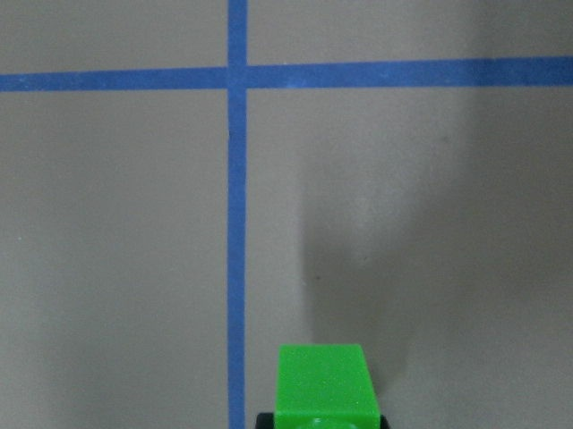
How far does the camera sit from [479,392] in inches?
6.97

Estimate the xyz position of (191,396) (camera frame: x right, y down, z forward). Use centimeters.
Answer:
(-5.5, 10.5, 23.7)

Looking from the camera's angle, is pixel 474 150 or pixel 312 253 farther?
pixel 312 253

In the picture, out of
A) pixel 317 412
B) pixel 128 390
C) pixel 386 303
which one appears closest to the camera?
pixel 317 412

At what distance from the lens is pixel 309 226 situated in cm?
19.2

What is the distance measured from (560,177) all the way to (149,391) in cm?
23.9

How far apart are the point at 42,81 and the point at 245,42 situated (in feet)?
0.428

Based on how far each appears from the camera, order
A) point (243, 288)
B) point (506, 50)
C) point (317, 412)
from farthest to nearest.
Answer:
1. point (243, 288)
2. point (506, 50)
3. point (317, 412)

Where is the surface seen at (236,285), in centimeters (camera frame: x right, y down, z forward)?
(-2.6, 3.7, 21.3)

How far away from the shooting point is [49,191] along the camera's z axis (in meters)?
0.249

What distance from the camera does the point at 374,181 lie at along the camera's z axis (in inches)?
7.01

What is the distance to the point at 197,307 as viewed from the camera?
22.4 centimetres

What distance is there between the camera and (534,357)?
0.547 ft

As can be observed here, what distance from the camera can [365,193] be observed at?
18.0cm

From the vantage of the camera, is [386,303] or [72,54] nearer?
[386,303]

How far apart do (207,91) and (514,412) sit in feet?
0.647

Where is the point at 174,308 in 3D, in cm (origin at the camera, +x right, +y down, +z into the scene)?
(-6.3, 5.3, 23.0)

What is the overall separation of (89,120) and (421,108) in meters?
0.174

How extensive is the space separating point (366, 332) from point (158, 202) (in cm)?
12.6

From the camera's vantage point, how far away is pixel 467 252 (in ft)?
0.555

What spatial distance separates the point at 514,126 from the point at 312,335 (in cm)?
12.7

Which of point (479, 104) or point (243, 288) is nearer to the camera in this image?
point (479, 104)

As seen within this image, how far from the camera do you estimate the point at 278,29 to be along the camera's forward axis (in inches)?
7.12
